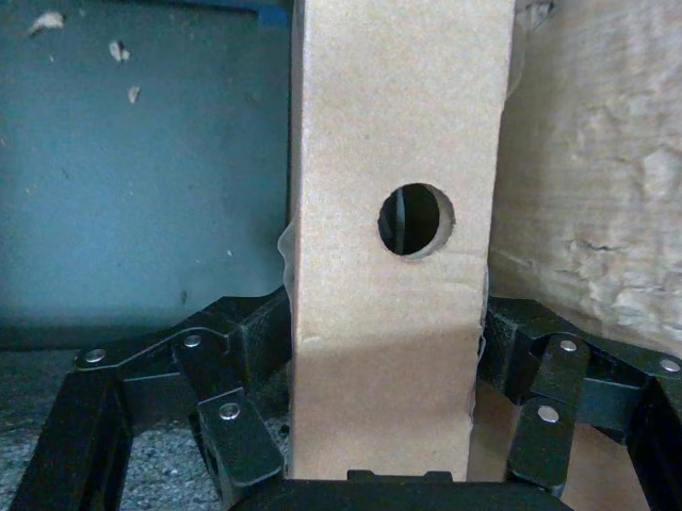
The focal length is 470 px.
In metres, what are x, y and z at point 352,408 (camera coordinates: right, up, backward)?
(0.003, -0.041, -0.124)

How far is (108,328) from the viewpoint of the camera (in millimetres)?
257

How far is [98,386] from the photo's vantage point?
0.093 metres

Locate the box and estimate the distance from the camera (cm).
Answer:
(391, 159), 11.4 cm

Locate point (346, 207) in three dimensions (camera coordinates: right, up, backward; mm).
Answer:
(1, 12, -115)

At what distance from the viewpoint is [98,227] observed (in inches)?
9.71

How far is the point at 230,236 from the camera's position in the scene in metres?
0.263

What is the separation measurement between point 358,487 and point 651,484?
0.217 feet

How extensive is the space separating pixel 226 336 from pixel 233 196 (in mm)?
161

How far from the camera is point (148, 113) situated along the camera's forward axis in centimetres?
24.2

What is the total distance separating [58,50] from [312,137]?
0.628 feet

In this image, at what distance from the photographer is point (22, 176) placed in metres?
0.235

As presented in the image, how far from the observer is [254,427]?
0.082 metres

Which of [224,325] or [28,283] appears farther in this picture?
[28,283]

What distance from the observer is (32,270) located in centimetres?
24.4

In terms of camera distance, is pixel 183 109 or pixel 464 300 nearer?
pixel 464 300

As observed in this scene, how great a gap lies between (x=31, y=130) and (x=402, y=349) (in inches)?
8.67
